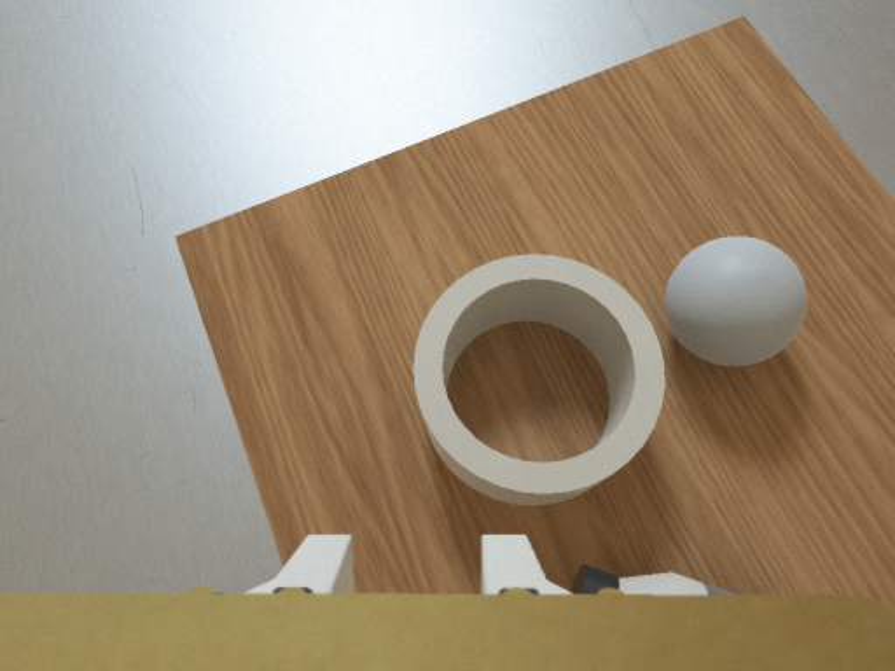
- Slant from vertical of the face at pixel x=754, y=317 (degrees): 54
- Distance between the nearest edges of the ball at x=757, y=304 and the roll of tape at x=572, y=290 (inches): 0.7
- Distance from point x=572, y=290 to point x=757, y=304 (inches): 2.8
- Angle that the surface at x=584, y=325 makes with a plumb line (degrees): 0
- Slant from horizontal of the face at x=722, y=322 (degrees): 50
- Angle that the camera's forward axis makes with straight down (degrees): 20
